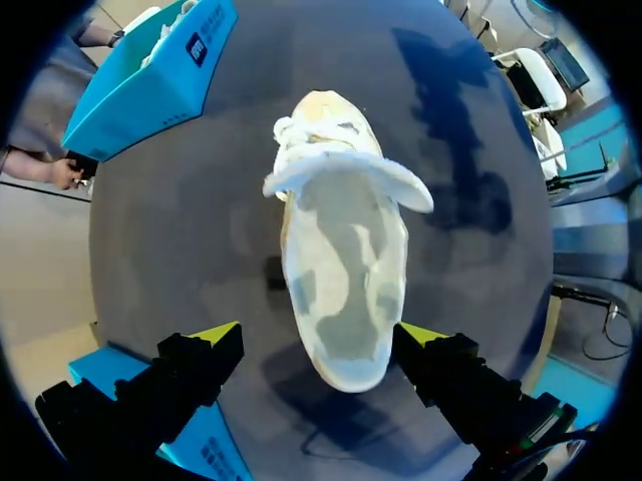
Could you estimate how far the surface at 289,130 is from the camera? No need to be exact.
Roughly 0.14 m.

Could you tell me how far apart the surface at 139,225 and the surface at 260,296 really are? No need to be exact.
Roughly 0.23 m.

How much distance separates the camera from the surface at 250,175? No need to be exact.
Roughly 0.24 m.

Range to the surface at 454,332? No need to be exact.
Roughly 0.23 m.

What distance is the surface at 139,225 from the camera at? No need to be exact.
Roughly 0.25 m.

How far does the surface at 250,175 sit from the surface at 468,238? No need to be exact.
Roughly 0.29 m.

